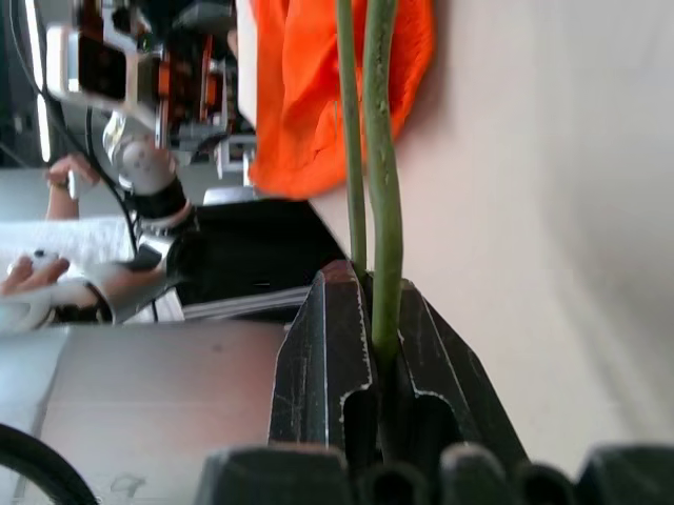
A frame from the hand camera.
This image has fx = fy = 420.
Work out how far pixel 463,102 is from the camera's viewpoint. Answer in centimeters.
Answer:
The depth is 17.4 centimeters.
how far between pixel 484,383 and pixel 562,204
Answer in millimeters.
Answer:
About 97 millimeters.
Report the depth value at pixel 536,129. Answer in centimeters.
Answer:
It's about 14.2 centimeters away.
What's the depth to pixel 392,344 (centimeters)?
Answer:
Roughly 6.5 centimeters.
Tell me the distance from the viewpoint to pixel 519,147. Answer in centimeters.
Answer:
I'd estimate 15.0 centimeters.
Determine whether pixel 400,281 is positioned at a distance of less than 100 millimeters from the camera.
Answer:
yes
